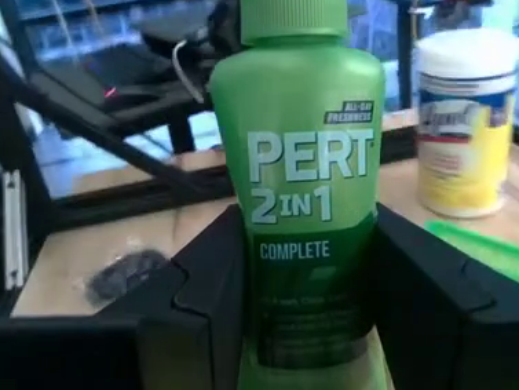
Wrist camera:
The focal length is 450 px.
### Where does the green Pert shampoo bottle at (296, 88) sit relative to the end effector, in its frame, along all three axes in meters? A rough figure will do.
0.01 left, 0.04 up, 0.02 back

